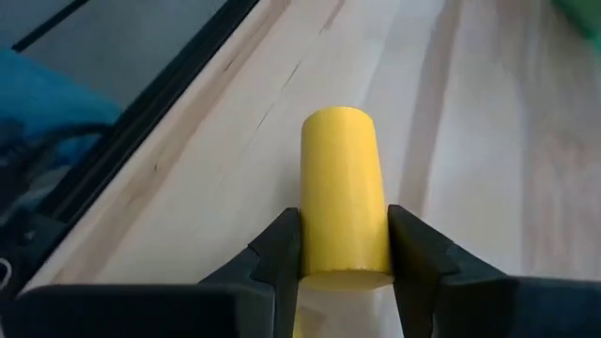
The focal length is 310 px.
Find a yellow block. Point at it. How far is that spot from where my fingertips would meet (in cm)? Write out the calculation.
Where the fingertips would meet: at (333, 222), depth ≈ 10.9 cm
Yellow block: at (343, 207), depth ≈ 9.2 cm
Forward = object depth - fingertip depth = 9.2 - 10.9 = -1.7 cm
Right of the fingertips ≈ 0.1 cm
Down from the fingertips ≈ -0.8 cm
Total distance = sqrt(forward^2 + right^2 + down^2) = sqrt((-1.7)^2 + 0.1^2 + (-0.8)^2) = 1.9 cm
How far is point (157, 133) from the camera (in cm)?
15.9
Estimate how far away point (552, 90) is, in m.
0.184
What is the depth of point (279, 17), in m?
0.215
